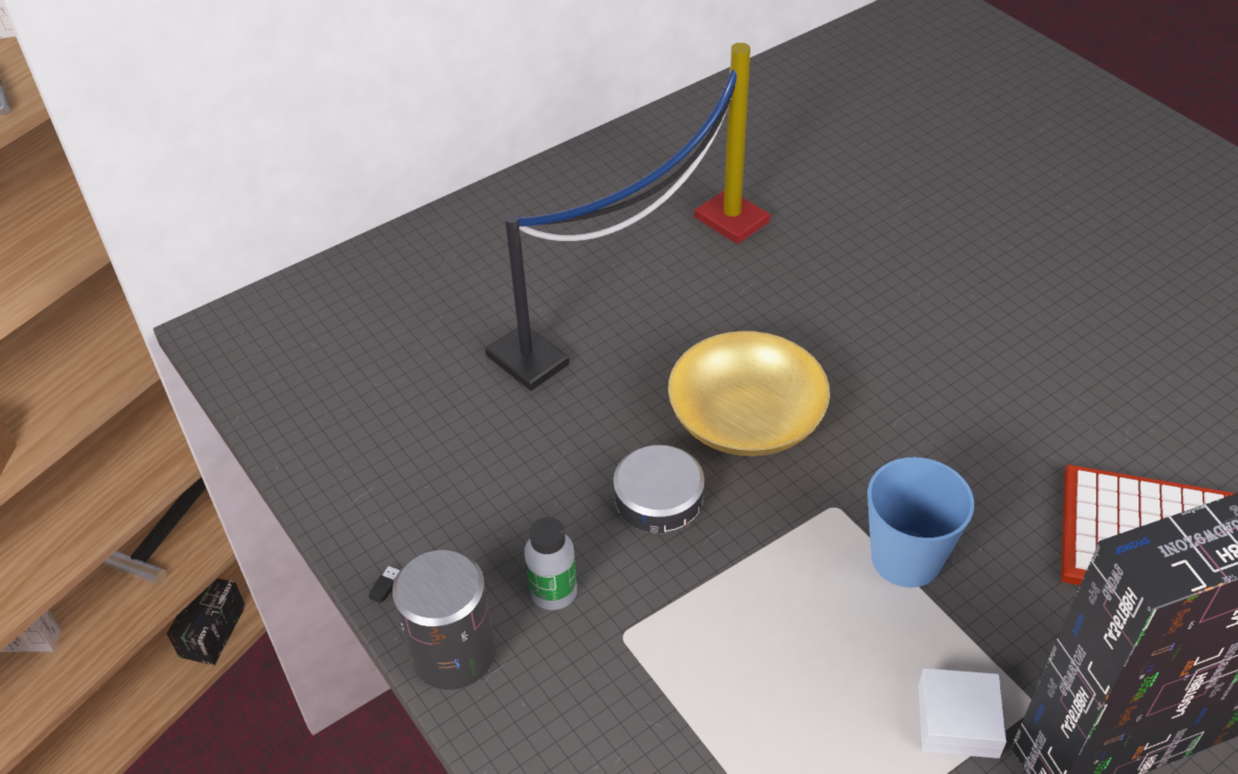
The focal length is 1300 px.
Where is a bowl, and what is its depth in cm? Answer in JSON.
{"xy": [749, 393], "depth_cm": 132.1}
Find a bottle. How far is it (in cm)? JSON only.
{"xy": [550, 564], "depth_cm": 111.0}
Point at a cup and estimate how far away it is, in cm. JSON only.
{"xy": [916, 512], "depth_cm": 118.4}
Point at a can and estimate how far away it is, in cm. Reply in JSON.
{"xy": [445, 618], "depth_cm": 102.7}
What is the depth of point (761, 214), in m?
1.491
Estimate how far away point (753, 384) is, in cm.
132.9
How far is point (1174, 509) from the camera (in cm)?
119.4
